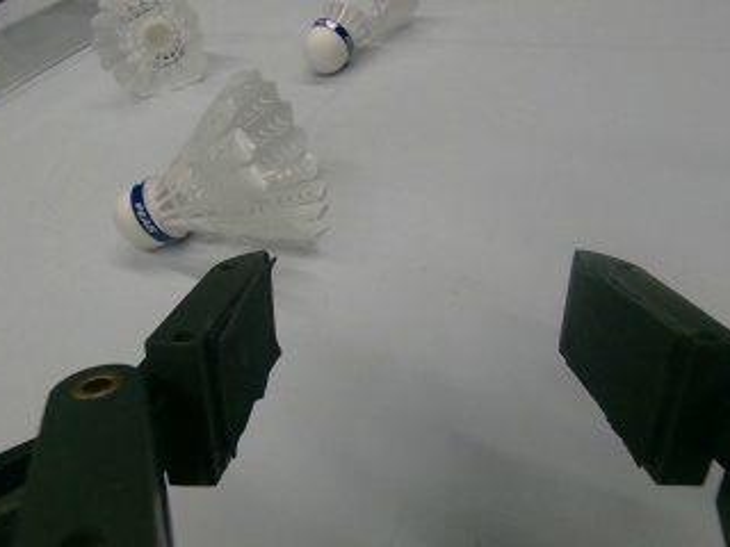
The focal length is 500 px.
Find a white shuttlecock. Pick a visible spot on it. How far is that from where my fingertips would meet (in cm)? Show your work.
Where the fingertips would meet: at (418, 311), depth ≈ 11.2 cm
White shuttlecock: at (147, 39), depth ≈ 29.2 cm
Forward = object depth - fingertip depth = 29.2 - 11.2 = 18.0 cm
Right of the fingertips ≈ -14.7 cm
Down from the fingertips ≈ -14.8 cm
Distance = √(forward² + right² + down²) = √(18.0² + (-14.7)² + (-14.8)²) = 27.6 cm
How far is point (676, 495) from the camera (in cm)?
11.2
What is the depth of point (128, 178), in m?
0.24
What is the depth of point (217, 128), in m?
0.16
